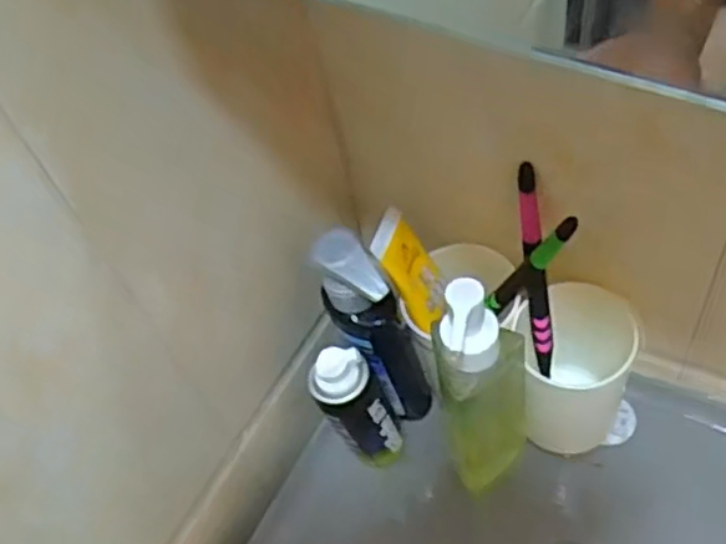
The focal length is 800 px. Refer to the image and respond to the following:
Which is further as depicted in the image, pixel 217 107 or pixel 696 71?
pixel 696 71

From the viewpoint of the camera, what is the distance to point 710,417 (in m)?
0.46

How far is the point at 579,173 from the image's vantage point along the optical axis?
0.38 metres

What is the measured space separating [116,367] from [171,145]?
3.75 inches

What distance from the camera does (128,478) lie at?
39.2 centimetres

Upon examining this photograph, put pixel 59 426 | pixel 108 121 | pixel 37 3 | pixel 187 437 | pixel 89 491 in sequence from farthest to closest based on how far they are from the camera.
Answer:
pixel 187 437 → pixel 89 491 → pixel 59 426 → pixel 108 121 → pixel 37 3

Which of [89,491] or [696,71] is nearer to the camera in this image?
[89,491]

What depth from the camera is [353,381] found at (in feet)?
1.32

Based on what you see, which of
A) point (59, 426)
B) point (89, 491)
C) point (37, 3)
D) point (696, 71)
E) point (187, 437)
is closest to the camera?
point (37, 3)

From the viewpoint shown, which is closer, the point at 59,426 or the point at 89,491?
the point at 59,426

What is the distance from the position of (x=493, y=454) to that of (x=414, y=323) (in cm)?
8.8

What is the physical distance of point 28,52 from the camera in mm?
259

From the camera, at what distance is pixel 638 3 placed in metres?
0.62

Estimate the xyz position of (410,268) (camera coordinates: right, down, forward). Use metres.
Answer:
(0.027, -0.002, 0.430)

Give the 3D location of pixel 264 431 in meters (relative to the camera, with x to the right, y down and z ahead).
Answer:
(-0.056, 0.095, 0.486)

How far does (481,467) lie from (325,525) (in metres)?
0.10

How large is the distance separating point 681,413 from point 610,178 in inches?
7.05

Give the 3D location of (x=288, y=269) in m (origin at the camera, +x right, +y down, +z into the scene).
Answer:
(-0.039, -0.001, 0.452)

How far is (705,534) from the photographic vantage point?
1.485 ft

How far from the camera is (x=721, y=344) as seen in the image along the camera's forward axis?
1.385ft

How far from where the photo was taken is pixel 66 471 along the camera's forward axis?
346mm

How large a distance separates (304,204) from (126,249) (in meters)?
0.14
